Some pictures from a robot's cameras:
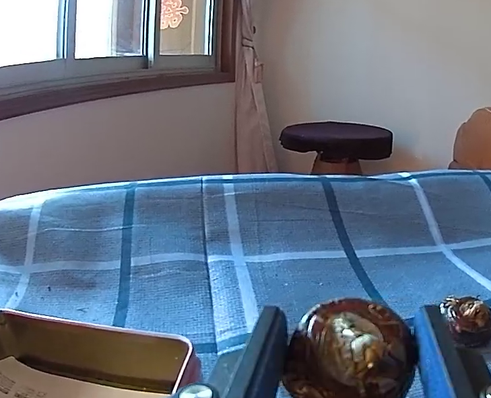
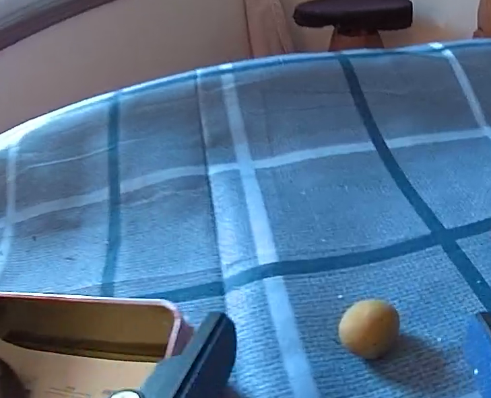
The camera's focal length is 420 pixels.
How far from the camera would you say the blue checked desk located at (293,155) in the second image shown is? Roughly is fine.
Roughly 304 millimetres.
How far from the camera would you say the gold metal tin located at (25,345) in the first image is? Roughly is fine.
About 242 millimetres from the camera.
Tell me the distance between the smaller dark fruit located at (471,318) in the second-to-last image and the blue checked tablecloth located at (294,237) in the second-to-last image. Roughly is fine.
About 186 millimetres.
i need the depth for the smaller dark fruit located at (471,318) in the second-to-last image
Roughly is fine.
I'd estimate 241 millimetres.
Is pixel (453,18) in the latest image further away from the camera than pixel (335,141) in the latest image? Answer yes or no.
Yes
